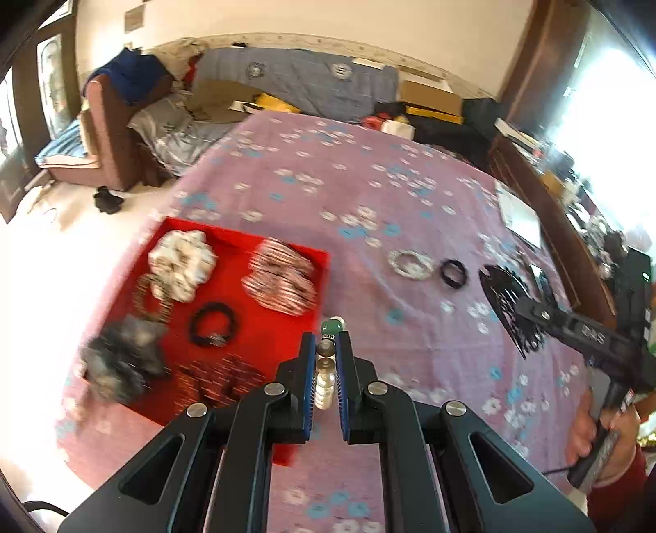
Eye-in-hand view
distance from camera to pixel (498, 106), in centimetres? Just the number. 99.1
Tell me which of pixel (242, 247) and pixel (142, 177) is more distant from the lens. pixel (142, 177)
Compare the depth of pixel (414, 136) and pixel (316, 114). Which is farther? pixel (316, 114)
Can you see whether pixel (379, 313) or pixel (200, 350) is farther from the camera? pixel (379, 313)
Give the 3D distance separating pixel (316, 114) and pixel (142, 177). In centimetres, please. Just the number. 131.4
